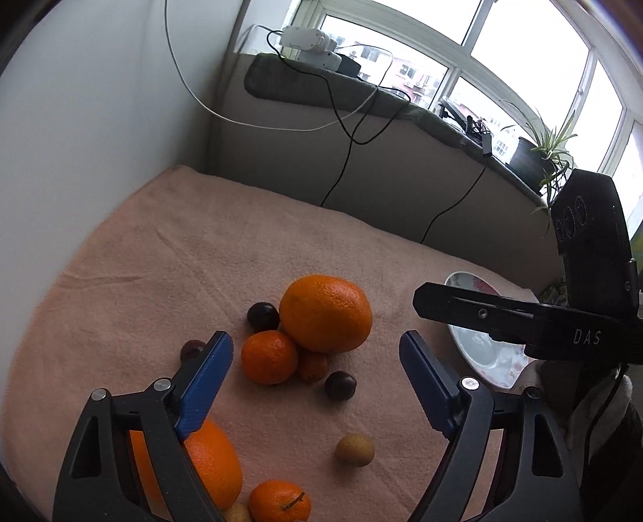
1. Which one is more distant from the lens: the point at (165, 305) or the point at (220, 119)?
The point at (220, 119).
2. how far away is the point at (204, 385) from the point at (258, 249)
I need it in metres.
0.188 m.
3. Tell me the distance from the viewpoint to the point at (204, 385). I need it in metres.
0.077 m.
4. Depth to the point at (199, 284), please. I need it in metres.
0.203 m.
